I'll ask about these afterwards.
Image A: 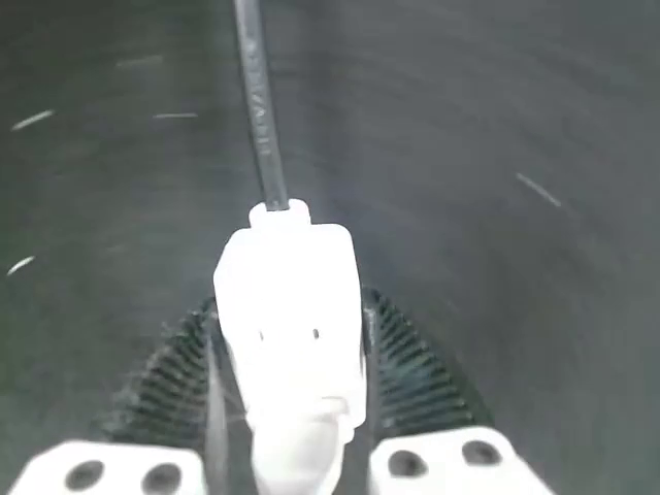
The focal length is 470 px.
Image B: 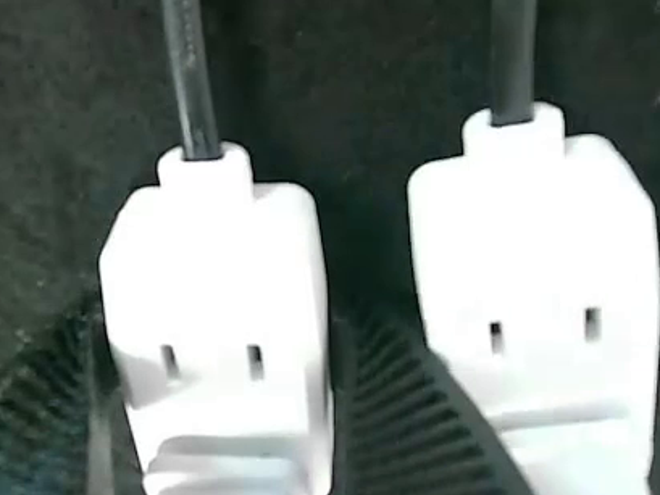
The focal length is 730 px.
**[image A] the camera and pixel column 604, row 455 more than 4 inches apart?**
Yes.

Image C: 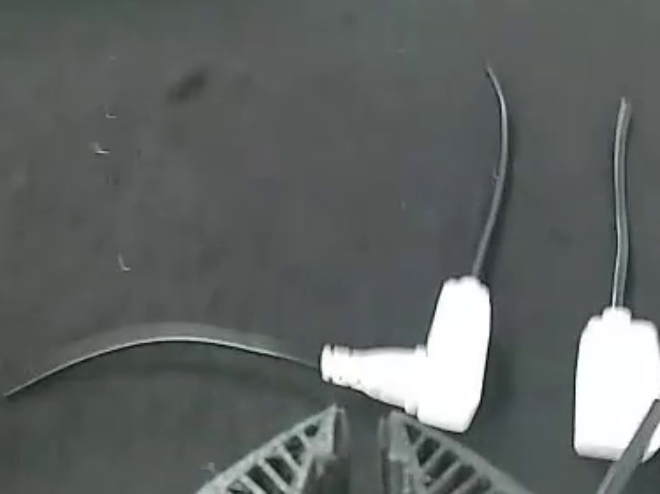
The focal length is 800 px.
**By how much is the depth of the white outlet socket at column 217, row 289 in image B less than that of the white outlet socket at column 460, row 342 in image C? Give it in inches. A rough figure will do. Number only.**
7

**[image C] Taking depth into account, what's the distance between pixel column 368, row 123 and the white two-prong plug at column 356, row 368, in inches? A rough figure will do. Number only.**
5

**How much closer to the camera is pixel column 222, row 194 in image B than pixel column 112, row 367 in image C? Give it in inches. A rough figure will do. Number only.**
9

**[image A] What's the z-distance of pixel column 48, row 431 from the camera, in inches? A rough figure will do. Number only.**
6

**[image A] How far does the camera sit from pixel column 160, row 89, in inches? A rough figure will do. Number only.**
5

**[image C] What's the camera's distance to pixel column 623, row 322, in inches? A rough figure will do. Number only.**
12

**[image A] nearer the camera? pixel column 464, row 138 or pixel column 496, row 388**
pixel column 464, row 138

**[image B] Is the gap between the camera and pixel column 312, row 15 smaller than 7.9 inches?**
Yes.

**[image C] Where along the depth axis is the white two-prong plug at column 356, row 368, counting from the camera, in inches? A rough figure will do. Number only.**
12

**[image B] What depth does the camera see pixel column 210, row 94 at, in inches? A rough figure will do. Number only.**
4

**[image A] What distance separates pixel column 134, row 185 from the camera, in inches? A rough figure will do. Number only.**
5

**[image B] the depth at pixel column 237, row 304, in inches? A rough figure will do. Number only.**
4

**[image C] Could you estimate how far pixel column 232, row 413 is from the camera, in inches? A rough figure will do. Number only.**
12

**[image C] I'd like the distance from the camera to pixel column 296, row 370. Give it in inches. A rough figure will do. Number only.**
12

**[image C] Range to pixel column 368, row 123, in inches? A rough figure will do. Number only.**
14

